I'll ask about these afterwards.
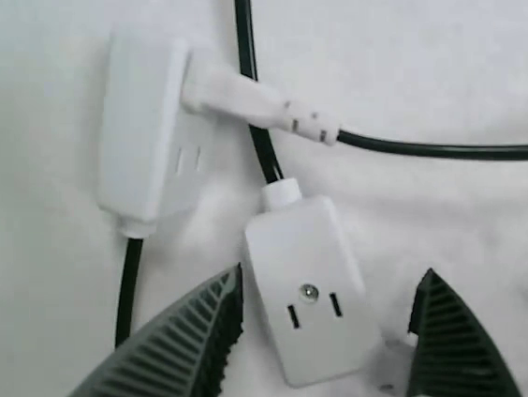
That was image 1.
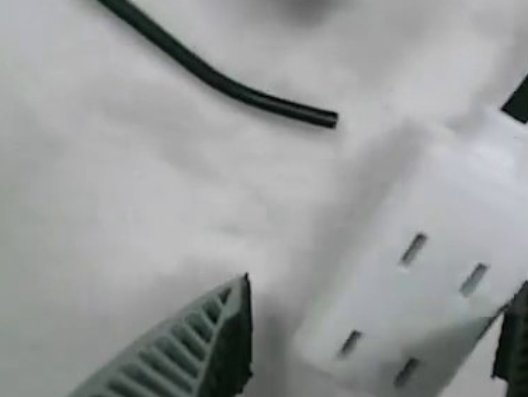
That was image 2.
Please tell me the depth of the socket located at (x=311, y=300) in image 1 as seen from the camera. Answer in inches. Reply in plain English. About 4.6 inches.
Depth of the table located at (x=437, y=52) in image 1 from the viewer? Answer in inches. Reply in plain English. 4.8 inches, roughly.
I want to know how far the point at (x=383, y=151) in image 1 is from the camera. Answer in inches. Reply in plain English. The camera is 4.9 inches from the point at (x=383, y=151) in image 1.
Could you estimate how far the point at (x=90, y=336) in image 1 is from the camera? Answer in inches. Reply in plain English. Close to 5.8 inches.
